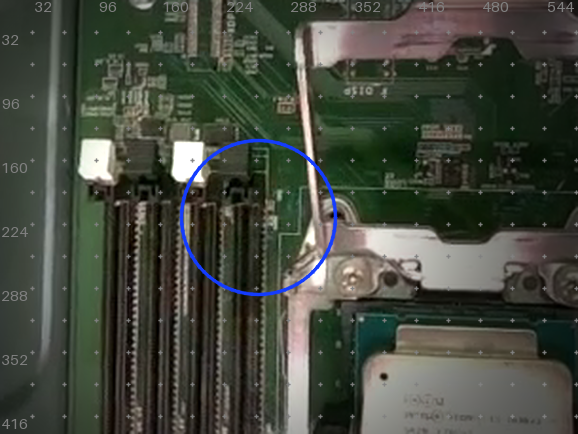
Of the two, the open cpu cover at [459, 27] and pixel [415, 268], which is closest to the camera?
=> The open cpu cover at [459, 27]
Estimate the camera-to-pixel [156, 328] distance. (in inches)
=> ~6.9 inches
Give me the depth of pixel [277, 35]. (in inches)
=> ~6.6 inches
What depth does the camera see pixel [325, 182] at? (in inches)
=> ~6.6 inches
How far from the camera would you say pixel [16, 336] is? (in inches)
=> ~6.4 inches
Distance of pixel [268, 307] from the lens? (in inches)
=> ~6.8 inches
